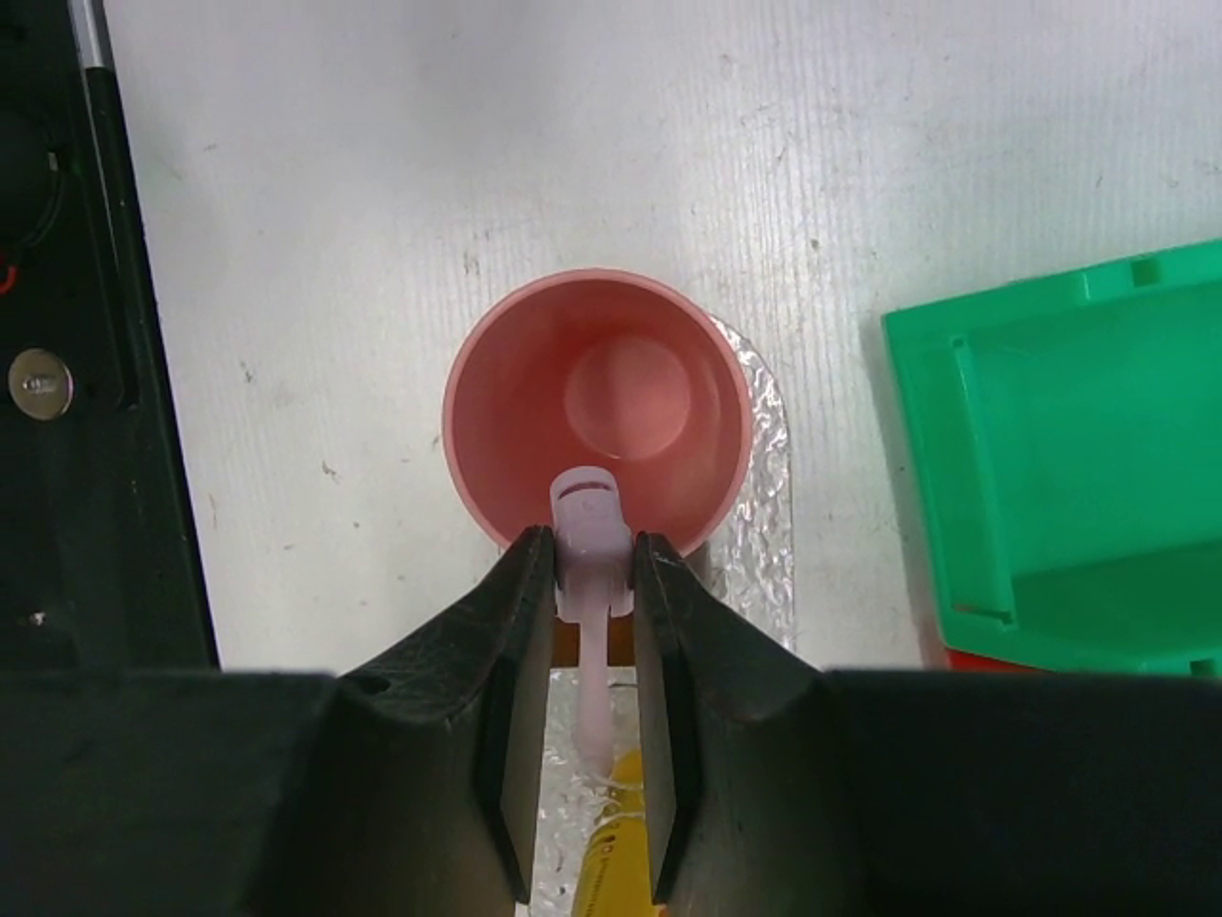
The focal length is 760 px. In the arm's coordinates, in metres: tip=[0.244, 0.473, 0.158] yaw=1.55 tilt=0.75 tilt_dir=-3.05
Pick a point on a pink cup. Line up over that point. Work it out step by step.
Pink cup: at (592, 367)
Spot straight below the gripper: (592, 550)
Offset right in the picture ≈ -0.018 m
Offset up in the picture ≈ 0.035 m
Picture right, in the arm's axes = (cos(yaw), sin(yaw)) = (cos(1.55), sin(1.55)) = (0.021, 1.000)
Picture up, in the arm's axes = (-sin(yaw), cos(yaw)) = (-1.000, 0.021)
Move = offset right × picture right + offset up × picture up = -0.018 × (0.021, 1.000) + 0.035 × (-1.000, 0.021) = (-0.035, -0.017) m
Target = tip + move = (0.244, 0.473) + (-0.035, -0.017) = (0.209, 0.456) m
Length of the move = √((-0.035)² + (-0.017)²) = 0.039 m
Lined up before the move (within 0.02 m)? 0.039 ≥ 0.02, so no
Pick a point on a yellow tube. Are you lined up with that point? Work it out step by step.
Yellow tube: at (613, 887)
Spot straight below the gripper: (592, 550)
Offset right in the picture ≈ 0.000 m
Offset up in the picture ≈ -0.111 m
Picture right, in the arm's axes = (cos(yaw), sin(yaw)) = (cos(1.55), sin(1.55)) = (0.021, 1.000)
Picture up, in the arm's axes = (-sin(yaw), cos(yaw)) = (-1.000, 0.021)
Move = offset right × picture right + offset up × picture up = 0.000 × (0.021, 1.000) + (-0.111) × (-1.000, 0.021) = (0.111, -0.002) m
Target = tip + move = (0.244, 0.473) + (0.111, -0.002) = (0.355, 0.471) m
Length of the move = √(0.111² + (-0.002)²) = 0.111 m
Lined up (within 0.02 m)? 0.111 ≥ 0.02, so no
